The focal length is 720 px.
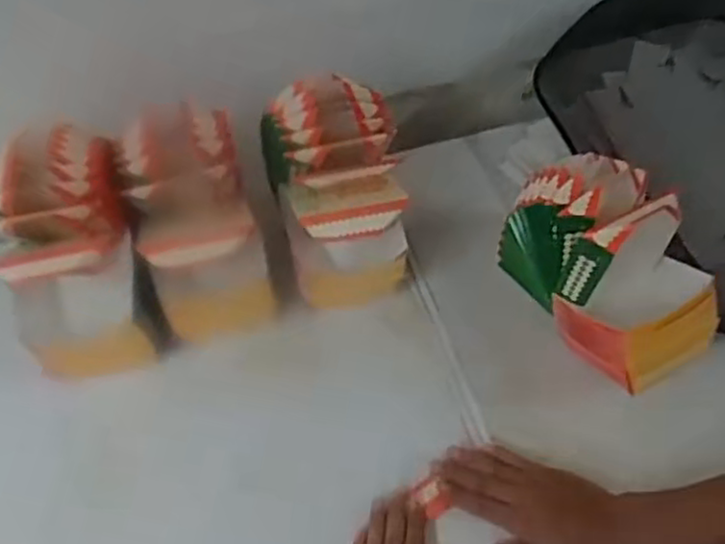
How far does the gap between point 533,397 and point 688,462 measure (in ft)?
0.522

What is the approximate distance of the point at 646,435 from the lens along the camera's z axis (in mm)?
741

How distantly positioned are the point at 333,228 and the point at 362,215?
30 millimetres

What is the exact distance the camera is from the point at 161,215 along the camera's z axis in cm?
64.2

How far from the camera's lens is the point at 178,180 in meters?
0.639

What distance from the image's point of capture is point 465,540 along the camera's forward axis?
653mm

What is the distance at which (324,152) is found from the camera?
63.6cm

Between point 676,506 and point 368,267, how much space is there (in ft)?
1.115

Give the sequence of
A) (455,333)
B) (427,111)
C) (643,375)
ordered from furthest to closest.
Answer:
(427,111)
(455,333)
(643,375)

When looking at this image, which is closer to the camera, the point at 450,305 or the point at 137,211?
the point at 137,211

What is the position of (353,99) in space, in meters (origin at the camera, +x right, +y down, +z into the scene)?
(-0.008, -0.153, 0.641)

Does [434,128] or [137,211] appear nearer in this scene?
[137,211]

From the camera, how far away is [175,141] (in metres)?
0.633

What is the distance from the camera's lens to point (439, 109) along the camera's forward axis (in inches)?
39.56

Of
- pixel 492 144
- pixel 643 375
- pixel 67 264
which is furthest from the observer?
pixel 492 144

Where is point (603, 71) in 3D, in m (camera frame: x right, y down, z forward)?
(0.335, -0.279, 1.016)

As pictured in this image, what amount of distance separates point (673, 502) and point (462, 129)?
613 mm

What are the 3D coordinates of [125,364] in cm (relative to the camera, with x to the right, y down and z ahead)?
(-24.5, 9.6, 73.6)

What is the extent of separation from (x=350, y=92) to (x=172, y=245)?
8.27 inches

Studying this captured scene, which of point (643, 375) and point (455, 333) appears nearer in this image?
point (643, 375)

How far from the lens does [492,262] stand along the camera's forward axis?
0.839m

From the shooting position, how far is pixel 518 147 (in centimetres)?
89.0

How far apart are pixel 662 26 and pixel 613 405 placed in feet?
1.703
